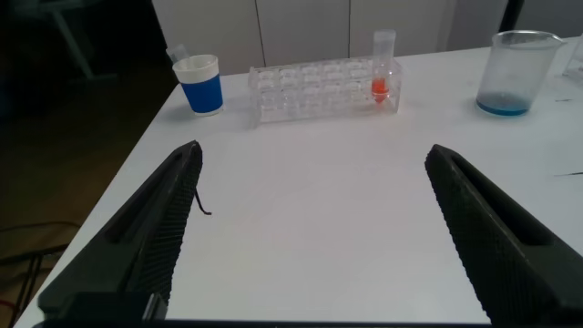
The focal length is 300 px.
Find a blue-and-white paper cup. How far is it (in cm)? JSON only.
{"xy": [203, 82], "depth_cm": 49.8}
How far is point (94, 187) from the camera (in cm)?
165.0
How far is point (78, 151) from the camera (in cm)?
194.7
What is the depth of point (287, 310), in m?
0.25
